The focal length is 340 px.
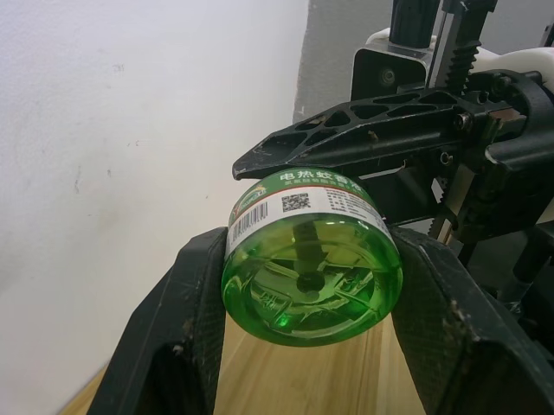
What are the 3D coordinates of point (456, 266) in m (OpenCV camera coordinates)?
(0.038, 0.013, 0.070)

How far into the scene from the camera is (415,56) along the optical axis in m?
0.132

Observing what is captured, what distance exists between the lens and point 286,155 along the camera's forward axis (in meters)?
0.094

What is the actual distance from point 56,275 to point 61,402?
0.123 metres

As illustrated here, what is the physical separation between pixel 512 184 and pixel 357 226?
59 mm

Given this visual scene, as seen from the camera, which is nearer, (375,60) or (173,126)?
(375,60)

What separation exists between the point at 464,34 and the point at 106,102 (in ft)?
0.752

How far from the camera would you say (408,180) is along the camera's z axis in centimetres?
13.0

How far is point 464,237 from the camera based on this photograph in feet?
0.371

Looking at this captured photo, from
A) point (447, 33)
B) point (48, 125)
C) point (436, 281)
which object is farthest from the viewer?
point (48, 125)

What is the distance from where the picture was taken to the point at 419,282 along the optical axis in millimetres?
72

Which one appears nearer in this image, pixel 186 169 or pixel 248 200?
pixel 248 200

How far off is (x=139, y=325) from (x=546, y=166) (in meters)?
0.114

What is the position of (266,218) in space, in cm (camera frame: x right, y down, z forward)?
(-0.2, 0.3, 7.5)

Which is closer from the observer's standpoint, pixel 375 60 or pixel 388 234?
pixel 388 234

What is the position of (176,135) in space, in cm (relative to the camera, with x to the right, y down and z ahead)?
(-9.3, -6.6, 32.6)

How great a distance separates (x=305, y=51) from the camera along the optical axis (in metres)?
0.630

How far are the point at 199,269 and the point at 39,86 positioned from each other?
0.194m

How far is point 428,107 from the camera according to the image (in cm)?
10.5

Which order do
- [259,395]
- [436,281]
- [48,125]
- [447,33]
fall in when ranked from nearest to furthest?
[436,281]
[447,33]
[48,125]
[259,395]

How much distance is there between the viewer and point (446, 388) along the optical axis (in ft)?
0.209

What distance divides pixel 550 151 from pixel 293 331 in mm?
89

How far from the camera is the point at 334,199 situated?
78mm
